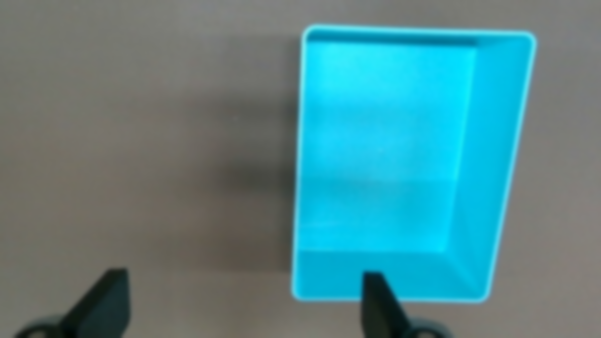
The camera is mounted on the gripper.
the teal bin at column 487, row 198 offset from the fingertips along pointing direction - 30.4 cm
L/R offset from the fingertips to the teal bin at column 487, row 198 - right by 26.9 cm
